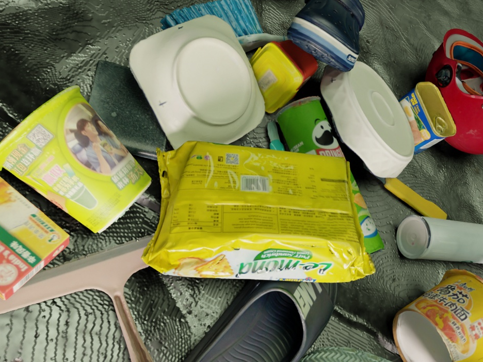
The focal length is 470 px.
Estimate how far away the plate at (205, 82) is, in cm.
60.2
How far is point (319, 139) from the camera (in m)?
0.627
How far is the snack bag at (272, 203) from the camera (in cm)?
53.8
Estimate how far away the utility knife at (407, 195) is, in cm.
77.4
